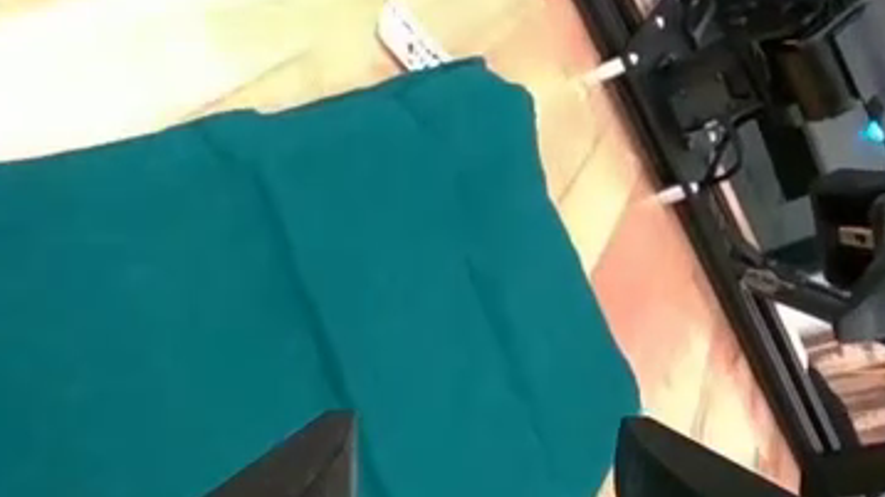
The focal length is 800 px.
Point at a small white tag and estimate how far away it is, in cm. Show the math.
Position in the image: (414, 35)
Endpoints: (382, 10), (429, 67)
Span in the image = √((429 − 382)² + (67 − 10)²) = 74 px
Real span ≈ 3.5 cm
Depth = focal length × real span / span in the image = 800 × 3.5 / 74 = 37.8 cm
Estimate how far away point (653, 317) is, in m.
0.535
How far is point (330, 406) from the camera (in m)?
0.279
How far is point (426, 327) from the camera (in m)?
0.335
